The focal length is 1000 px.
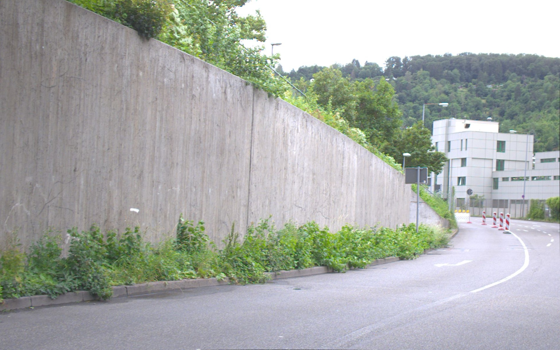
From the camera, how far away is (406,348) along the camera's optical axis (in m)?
9.00

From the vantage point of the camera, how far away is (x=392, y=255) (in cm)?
2573

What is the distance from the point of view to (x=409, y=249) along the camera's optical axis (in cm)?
2846

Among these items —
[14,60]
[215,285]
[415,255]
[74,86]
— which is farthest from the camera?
[415,255]

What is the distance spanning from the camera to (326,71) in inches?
2047

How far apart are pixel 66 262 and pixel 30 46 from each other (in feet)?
9.54

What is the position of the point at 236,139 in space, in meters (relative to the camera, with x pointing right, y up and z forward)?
(-0.78, 0.61, 19.08)

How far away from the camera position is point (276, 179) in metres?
21.2

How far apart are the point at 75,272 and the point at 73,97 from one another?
2794 mm

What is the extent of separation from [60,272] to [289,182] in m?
10.1

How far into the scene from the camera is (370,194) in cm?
3081

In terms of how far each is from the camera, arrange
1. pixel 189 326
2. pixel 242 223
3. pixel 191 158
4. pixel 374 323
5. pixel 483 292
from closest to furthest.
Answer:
pixel 189 326 < pixel 374 323 < pixel 483 292 < pixel 191 158 < pixel 242 223

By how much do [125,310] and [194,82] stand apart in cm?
658

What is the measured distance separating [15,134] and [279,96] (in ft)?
29.1

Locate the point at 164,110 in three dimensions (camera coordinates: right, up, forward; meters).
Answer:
(-1.87, 0.99, 16.39)

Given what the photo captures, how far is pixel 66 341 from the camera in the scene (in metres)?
8.90

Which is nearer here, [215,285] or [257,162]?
[215,285]

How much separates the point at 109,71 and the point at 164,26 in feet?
5.22

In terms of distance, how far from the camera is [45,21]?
1349 centimetres

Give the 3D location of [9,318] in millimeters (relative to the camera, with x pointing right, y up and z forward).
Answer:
(-2760, -1502, 10264)

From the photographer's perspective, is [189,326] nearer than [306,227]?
Yes

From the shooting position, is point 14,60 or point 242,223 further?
point 242,223

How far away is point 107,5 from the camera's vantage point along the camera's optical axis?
604 inches
